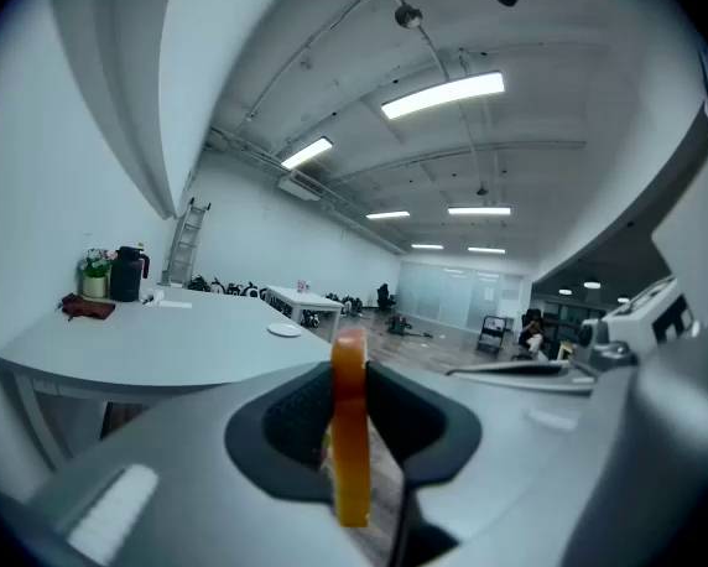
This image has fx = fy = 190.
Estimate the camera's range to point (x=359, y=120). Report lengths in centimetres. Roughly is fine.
Looks like 221 centimetres.
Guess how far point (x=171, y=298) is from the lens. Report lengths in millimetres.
Estimated at 687 millimetres.
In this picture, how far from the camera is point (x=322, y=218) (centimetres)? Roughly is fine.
Looks like 495 centimetres.
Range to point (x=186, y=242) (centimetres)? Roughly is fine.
It's 272 centimetres away.
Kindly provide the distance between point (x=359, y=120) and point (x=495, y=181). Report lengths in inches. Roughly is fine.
~119 inches
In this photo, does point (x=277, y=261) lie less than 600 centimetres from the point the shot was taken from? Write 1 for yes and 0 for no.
1
